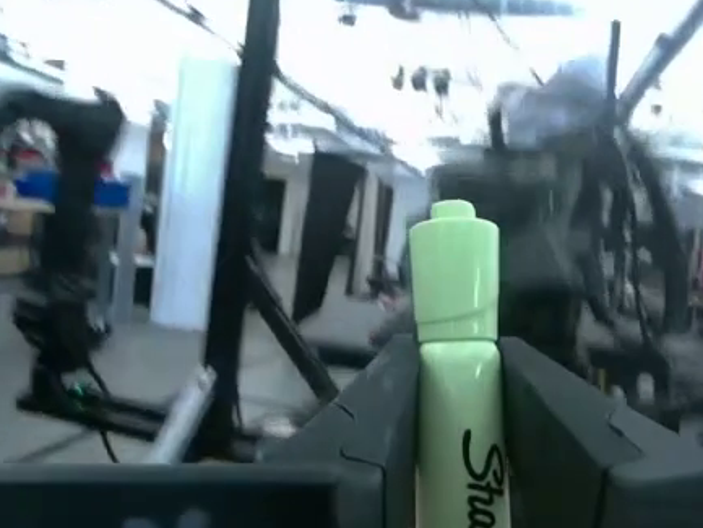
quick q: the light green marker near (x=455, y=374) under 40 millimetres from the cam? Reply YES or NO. NO
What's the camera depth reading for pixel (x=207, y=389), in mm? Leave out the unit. 614
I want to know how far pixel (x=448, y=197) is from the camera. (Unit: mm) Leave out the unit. 267
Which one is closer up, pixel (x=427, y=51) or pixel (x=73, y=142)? pixel (x=73, y=142)
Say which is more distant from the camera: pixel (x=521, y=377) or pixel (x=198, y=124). pixel (x=198, y=124)
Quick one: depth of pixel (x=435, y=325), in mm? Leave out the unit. 97
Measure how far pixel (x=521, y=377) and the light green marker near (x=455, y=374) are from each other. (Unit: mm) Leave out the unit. 12
